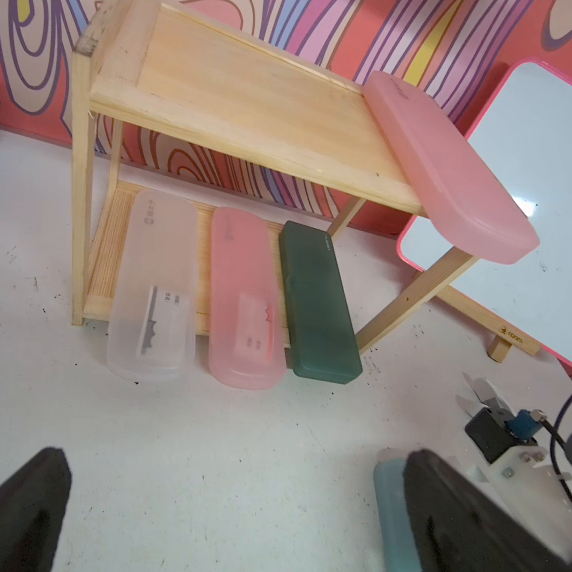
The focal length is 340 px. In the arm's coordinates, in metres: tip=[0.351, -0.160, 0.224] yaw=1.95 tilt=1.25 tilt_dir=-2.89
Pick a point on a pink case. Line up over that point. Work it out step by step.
Pink case: at (247, 359)
Where the gripper would land: (129, 558)
Error right in the picture ≈ 0.072 m
Error up in the picture ≈ 0.138 m
Picture right, in the arm's axes = (cos(yaw), sin(yaw)) = (cos(1.95), sin(1.95)) = (-0.370, 0.929)
Picture up, in the arm's axes = (-sin(yaw), cos(yaw)) = (-0.929, -0.370)
Move = error right × picture right + error up × picture up = 0.072 × (-0.370, 0.929) + 0.138 × (-0.929, -0.370) = (-0.155, 0.016) m
New position = tip + move = (0.351, -0.160) + (-0.155, 0.016) = (0.196, -0.144) m
Length of the move = √((-0.155)² + 0.016²) = 0.156 m
Already lined up (within 0.02 m)? 0.156 ≥ 0.02, so no
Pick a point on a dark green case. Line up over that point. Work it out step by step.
Dark green case: at (318, 319)
Where the gripper would land: (129, 558)
Error right in the picture ≈ 0.152 m
Error up in the picture ≈ 0.195 m
Picture right, in the arm's axes = (cos(yaw), sin(yaw)) = (cos(1.95), sin(1.95)) = (-0.370, 0.929)
Picture up, in the arm's axes = (-sin(yaw), cos(yaw)) = (-0.929, -0.370)
Move = error right × picture right + error up × picture up = 0.152 × (-0.370, 0.929) + 0.195 × (-0.929, -0.370) = (-0.237, 0.069) m
New position = tip + move = (0.351, -0.160) + (-0.237, 0.069) = (0.114, -0.091) m
Length of the move = √((-0.237)² + 0.069²) = 0.247 m
Already lined up (within 0.02 m)? 0.247 ≥ 0.02, so no
